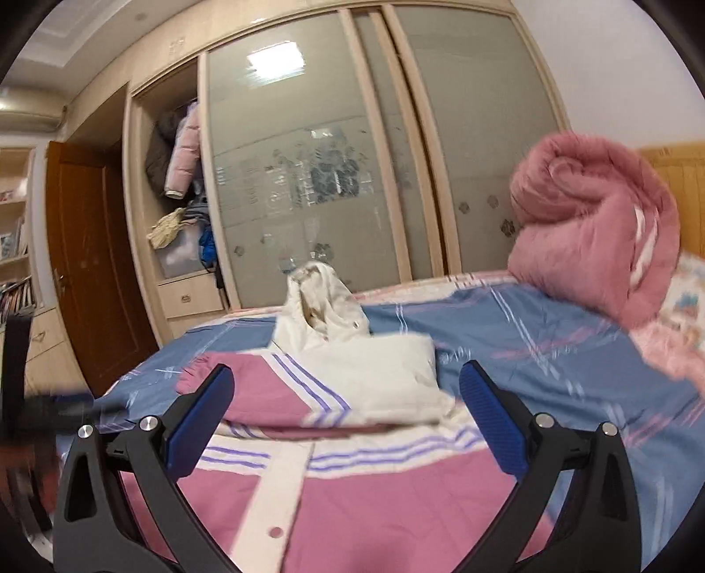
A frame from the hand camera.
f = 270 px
Q: Distance of pixel column 157, row 403 from the lens (cm)? Reply in plain English.
A: It's roughly 42.1 cm from the lens.
Q: Tell me which of pixel column 351, row 396 and pixel column 197, row 243 is more distant from the lens. Reply in plain English.
A: Pixel column 197, row 243, it's more distant.
Q: What distance is pixel column 346, row 251 from the camera at (cm)? Reply in plain English.
A: Looks like 111.6 cm.
Q: What distance is there between pixel column 346, row 251 and pixel column 351, row 396 (cm)? Reply in plain English.
A: That's roughly 82.8 cm.
Q: Say whether pixel column 486, row 271 sits closer to the lens than pixel column 144, row 185 does.
A: Yep.
